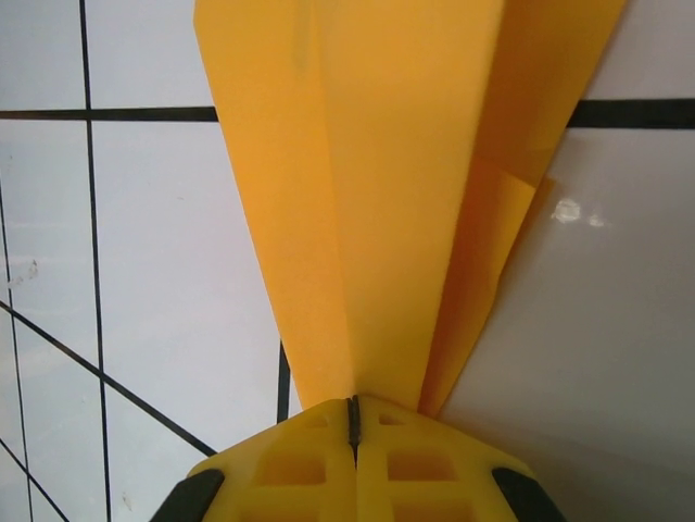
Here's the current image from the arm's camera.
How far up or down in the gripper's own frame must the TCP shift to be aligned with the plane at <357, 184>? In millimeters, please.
50 millimeters up
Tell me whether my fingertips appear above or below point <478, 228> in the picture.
below
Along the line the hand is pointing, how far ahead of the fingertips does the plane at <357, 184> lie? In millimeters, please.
10 millimeters
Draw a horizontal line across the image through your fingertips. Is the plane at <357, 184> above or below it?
above
